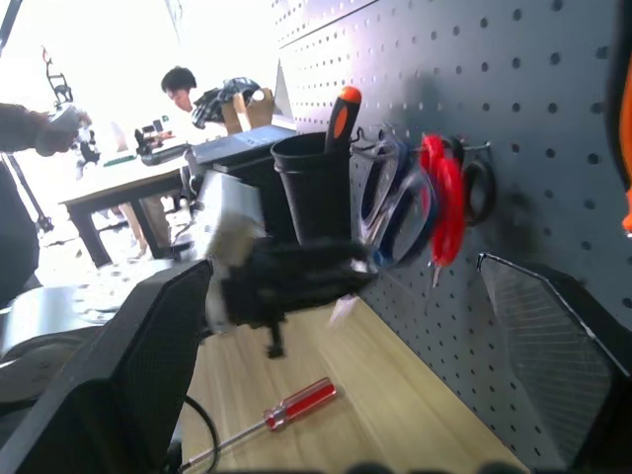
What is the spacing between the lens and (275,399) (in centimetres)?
42.8

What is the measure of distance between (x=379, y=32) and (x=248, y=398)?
1.320 feet

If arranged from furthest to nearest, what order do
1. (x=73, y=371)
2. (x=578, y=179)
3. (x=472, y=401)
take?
(x=472, y=401), (x=578, y=179), (x=73, y=371)

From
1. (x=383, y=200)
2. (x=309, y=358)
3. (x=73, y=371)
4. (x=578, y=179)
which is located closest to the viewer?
(x=73, y=371)

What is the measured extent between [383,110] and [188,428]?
391 millimetres

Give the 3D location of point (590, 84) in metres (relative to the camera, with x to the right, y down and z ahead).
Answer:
(0.133, -0.074, 0.184)

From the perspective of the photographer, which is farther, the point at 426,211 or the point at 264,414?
the point at 264,414

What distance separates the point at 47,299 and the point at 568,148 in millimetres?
341

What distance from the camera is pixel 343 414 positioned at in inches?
15.35

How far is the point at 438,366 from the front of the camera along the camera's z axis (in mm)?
421

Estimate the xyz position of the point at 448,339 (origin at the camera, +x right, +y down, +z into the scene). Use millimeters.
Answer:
(135, 101, 383)

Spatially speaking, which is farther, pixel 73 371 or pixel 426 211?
pixel 426 211

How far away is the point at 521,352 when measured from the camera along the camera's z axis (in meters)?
0.09

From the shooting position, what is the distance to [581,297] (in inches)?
2.90

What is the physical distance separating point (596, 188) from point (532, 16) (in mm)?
96

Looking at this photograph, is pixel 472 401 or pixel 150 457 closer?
pixel 150 457

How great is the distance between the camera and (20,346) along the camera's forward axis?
24.2 centimetres

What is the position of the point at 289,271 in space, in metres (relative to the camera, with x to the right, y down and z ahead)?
(-0.016, 0.023, 0.268)

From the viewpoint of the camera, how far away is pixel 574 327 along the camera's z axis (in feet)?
0.22

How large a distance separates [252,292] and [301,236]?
0.624 ft

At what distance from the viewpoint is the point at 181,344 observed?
8.2 cm

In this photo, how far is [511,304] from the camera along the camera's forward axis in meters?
0.09

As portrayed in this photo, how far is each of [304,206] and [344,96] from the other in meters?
0.12
